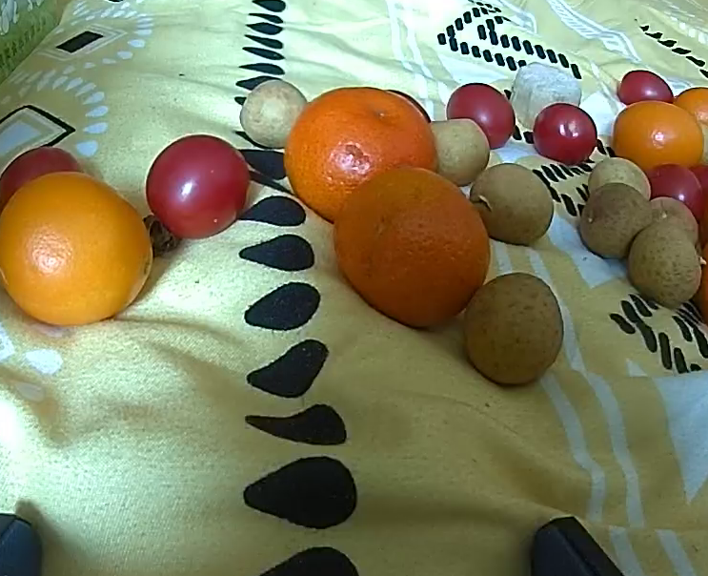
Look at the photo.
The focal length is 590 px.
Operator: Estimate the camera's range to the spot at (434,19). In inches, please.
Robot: 12.2 inches
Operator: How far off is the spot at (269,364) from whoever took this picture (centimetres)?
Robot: 12.2 centimetres
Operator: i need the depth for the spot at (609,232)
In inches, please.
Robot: 6.8 inches
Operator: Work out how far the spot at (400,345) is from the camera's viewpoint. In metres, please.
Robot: 0.129 metres
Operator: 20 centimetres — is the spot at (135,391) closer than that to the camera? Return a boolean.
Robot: true
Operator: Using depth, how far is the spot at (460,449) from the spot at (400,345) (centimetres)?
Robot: 2.9 centimetres
